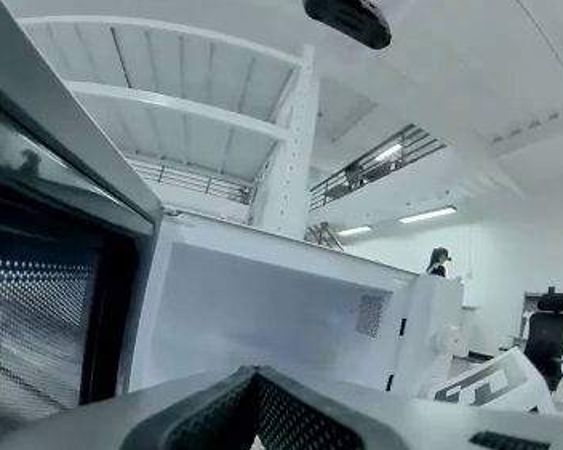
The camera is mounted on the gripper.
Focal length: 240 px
Operator: Depth-wise, point <139, 114> or point <75, 253>: which comes first? Tell me briefly.
Robot: Point <75, 253> is in front.
Operator: Of point <474, 314> and point <152, 144>, which sits deeper in the scene? Tell me briefly.
Robot: Point <474, 314>, by depth.
Operator: Taking 2 inches as the threshold, is point <67, 271> beyond it from the camera? Reply YES or NO.
Robot: YES
